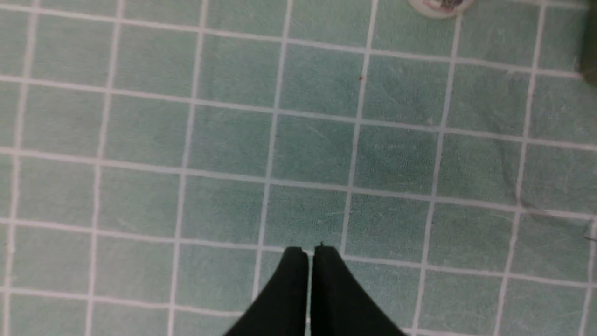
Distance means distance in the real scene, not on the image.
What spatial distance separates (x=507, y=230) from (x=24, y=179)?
275mm

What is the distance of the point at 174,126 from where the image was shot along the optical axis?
237mm

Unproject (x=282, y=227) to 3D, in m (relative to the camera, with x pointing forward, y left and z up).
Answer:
(0.241, 0.010, -0.031)

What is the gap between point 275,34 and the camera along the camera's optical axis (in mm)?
236

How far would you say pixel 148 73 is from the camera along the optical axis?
0.24m

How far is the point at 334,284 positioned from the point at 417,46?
0.18 metres

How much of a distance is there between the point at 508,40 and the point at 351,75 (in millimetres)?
90

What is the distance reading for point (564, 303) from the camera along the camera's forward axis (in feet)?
0.80

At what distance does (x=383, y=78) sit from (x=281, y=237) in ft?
0.35

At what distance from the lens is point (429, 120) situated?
238mm

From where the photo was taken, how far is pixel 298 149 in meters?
0.24

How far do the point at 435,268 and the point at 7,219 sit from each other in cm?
24.4

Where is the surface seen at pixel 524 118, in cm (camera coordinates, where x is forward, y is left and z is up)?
(23.8, -12.6, 3.1)

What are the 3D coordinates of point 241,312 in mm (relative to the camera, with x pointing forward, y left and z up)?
(245, 34, -81)

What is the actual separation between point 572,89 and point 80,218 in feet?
0.94

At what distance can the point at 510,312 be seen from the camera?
244 mm

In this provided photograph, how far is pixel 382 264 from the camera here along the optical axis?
24.2cm

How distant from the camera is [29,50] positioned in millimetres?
235
